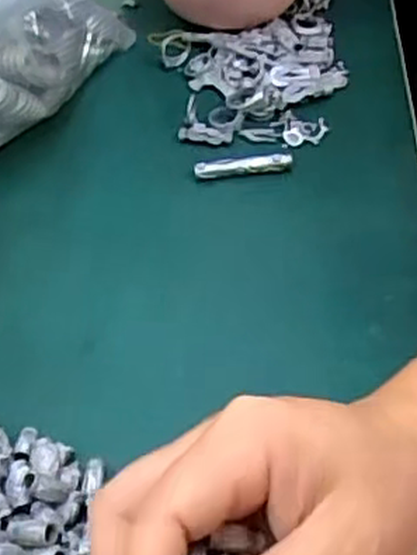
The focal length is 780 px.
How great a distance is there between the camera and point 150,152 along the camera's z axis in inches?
19.71

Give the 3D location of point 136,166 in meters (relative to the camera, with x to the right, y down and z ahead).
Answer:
(-0.045, -0.070, 0.489)

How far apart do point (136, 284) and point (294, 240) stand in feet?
0.310

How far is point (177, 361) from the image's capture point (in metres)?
0.421

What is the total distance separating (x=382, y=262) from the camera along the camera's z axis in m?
0.444

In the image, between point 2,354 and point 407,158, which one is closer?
point 2,354

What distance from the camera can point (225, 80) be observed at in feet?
1.724

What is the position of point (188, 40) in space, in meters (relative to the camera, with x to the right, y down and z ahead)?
(-0.014, -0.172, 0.554)

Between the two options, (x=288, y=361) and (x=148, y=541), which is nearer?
(x=148, y=541)

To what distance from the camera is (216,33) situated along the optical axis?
1.818 ft

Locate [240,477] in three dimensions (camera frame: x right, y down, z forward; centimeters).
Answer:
(0.9, 5.7, 23.5)

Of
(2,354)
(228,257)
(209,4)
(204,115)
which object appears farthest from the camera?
(209,4)

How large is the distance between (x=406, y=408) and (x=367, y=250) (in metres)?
0.184

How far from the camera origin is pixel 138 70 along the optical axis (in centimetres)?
54.4

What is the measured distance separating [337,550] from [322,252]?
23.8cm

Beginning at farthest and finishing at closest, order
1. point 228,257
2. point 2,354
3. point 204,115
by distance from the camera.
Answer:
point 204,115 > point 228,257 > point 2,354

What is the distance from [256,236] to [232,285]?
0.117 feet

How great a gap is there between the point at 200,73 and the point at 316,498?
1.171ft

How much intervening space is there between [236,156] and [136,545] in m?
0.305

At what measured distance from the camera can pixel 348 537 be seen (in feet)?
0.770

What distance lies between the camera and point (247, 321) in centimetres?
43.2

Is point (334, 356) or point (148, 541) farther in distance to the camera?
point (334, 356)

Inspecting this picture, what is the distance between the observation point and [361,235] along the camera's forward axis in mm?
455
